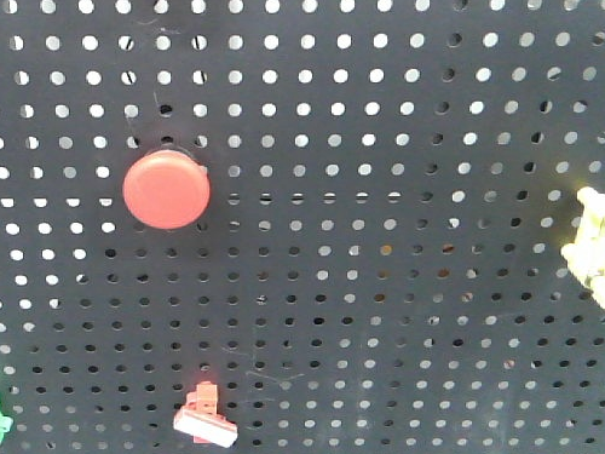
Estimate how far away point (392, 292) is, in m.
0.322
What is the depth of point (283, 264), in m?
0.310
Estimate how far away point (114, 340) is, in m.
0.332
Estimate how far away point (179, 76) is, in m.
0.266
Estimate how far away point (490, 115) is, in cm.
27.7
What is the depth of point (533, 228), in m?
0.306
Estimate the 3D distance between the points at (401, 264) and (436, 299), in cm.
3.3
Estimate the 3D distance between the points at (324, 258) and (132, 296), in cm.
10.4
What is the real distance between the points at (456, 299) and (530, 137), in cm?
9.8
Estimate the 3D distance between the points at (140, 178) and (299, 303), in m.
0.121
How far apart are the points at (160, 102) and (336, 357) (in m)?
0.182
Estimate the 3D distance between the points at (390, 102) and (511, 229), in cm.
10.0
